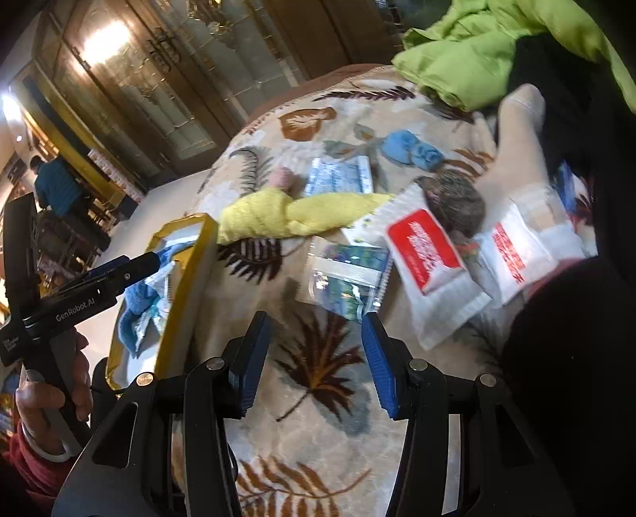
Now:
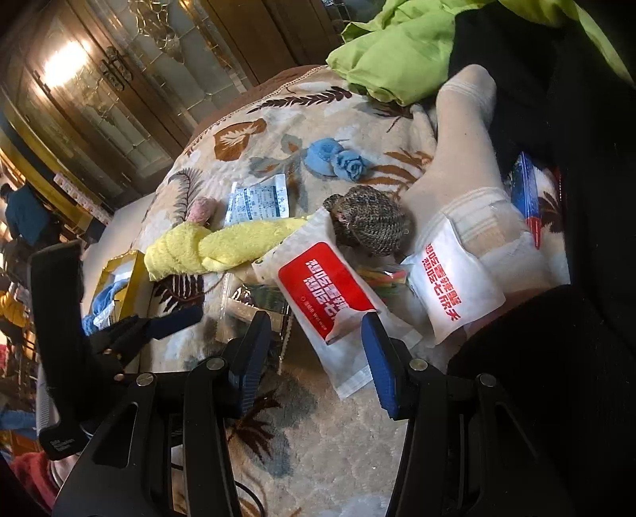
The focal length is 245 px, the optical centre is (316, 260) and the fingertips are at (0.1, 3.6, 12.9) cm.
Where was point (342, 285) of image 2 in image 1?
[438, 245]
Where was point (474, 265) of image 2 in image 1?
[535, 239]
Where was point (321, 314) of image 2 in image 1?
[421, 268]
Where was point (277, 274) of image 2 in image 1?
[384, 231]
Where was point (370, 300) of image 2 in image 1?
[458, 260]
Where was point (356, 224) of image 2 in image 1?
[445, 199]
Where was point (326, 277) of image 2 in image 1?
[426, 237]
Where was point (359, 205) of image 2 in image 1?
[448, 184]
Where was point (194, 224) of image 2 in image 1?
[279, 190]
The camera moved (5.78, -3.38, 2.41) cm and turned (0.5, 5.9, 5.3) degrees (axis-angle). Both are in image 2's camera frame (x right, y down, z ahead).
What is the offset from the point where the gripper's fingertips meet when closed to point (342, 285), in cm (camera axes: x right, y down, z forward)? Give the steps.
In image 1: (438, 245)
Lens distortion: too large to triangulate
Estimated depth ≈ 15.5 cm
Right of the camera = (x - centre x) · depth / focal length = (342 - 316) · 15.5 / 245 = 1.6 cm
Down from the camera = (y - centre y) · depth / focal length = (285 - 260) · 15.5 / 245 = 1.6 cm
Offset = (right, down, depth) - fingertips = (1.6, 1.6, 15.5) - (0.1, 3.6, 12.9) = (1.5, -2.0, 2.6) cm
Between the fingers? no
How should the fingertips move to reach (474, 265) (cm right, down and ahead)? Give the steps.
In image 1: (535, 239)
Lens distortion: too large to triangulate
Estimated depth ≈ 12.6 cm
Right of the camera ≈ 9.6 cm
Down from the camera ≈ 0.3 cm
Offset = (right, down, depth) - fingertips = (9.6, 0.3, 12.6) - (0.1, 3.6, 12.9) = (9.5, -3.3, -0.3) cm
Between the fingers? no
